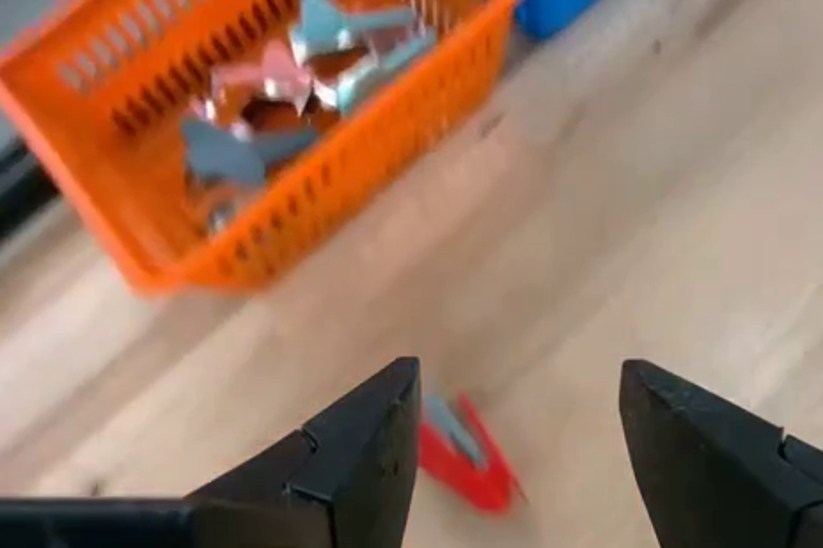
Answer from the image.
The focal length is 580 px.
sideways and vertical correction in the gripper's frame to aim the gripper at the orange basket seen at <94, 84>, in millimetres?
left by 150 mm, then up by 58 mm

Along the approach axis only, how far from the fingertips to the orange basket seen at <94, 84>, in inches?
roughly 5.1 in

